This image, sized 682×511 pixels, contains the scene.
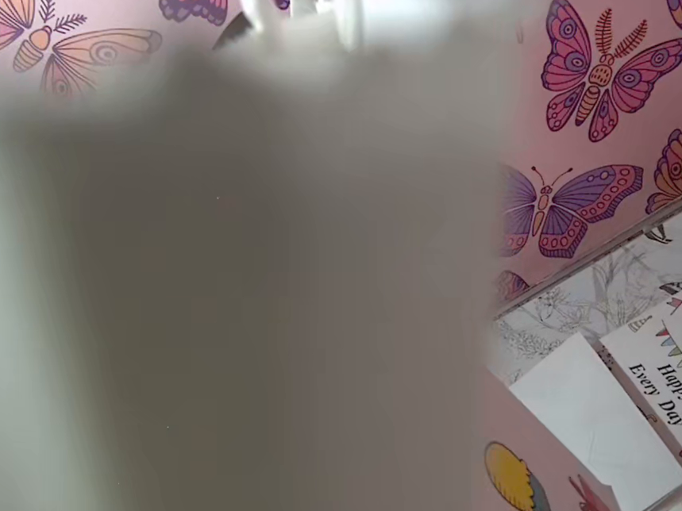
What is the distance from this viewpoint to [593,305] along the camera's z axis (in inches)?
27.85

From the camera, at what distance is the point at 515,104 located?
736 millimetres

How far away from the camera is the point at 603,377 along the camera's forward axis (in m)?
0.599

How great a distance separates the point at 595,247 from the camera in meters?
0.842

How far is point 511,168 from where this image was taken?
777 mm

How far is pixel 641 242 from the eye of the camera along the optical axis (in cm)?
73.6

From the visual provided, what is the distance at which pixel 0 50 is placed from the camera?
0.668 meters

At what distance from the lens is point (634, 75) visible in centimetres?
73.1

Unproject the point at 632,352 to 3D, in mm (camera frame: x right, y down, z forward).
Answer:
(340, 105, 620)

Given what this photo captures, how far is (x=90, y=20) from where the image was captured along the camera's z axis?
661 mm
